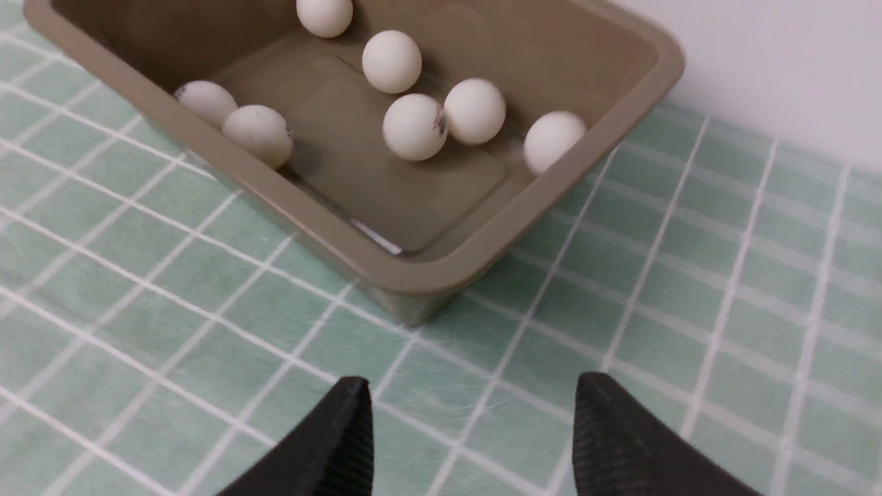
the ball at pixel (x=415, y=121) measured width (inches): 1.6
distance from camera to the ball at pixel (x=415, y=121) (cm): 38.7
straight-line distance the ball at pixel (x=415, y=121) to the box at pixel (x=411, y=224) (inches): 2.5
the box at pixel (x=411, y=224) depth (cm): 38.6
